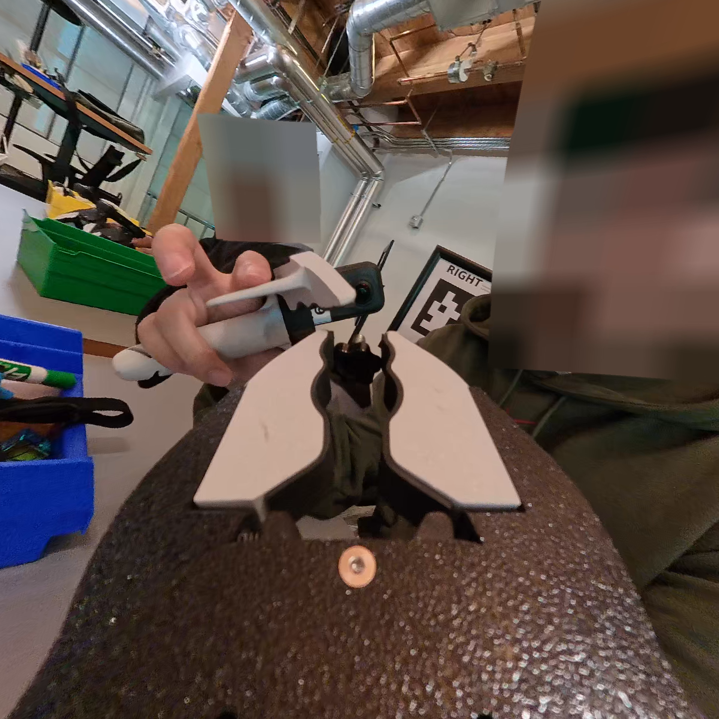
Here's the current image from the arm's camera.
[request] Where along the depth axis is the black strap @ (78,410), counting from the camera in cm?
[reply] 27.8cm from the camera.
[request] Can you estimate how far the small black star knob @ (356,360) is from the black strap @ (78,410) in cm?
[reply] Close to 30.1cm.
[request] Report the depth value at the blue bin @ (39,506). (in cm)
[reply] The depth is 19.7cm.
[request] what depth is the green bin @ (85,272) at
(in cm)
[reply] That's 55.8cm.
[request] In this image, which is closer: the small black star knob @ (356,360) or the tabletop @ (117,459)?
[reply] It's the small black star knob.
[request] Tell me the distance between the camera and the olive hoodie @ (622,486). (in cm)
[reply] The camera is 27.1cm from the olive hoodie @ (622,486).
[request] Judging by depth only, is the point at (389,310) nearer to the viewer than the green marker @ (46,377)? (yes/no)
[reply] No
